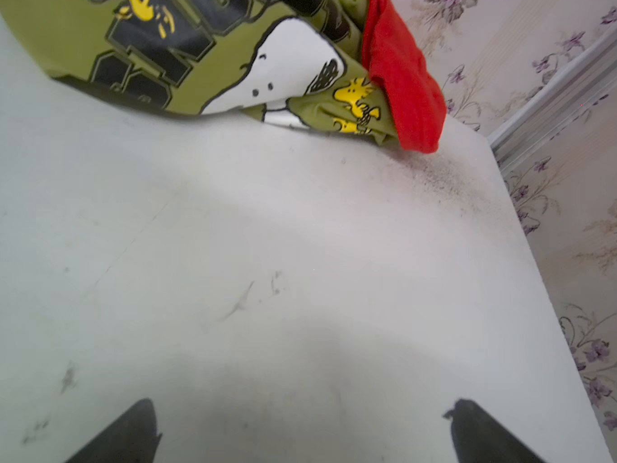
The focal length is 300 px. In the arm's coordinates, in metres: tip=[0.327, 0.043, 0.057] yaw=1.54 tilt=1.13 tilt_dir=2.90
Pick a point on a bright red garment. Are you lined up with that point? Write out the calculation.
Bright red garment: at (403, 66)
Going straight down, the gripper lands at: (249, 433)
Offset right in the picture ≈ 0.076 m
Offset up in the picture ≈ 0.221 m
Picture right, in the arm's axes = (cos(yaw), sin(yaw)) = (cos(1.54), sin(1.54)) = (0.031, 1.000)
Picture up, in the arm's axes = (-sin(yaw), cos(yaw)) = (-1.000, 0.031)
Move = offset right × picture right + offset up × picture up = 0.076 × (0.031, 1.000) + 0.221 × (-1.000, 0.031) = (-0.219, 0.083) m
Target = tip + move = (0.327, 0.043) + (-0.219, 0.083) = (0.108, 0.126) m
Distance to move = √((-0.219)² + 0.083²) = 0.234 m
Lined up (within 0.02 m)? 0.234 ≥ 0.02, so no
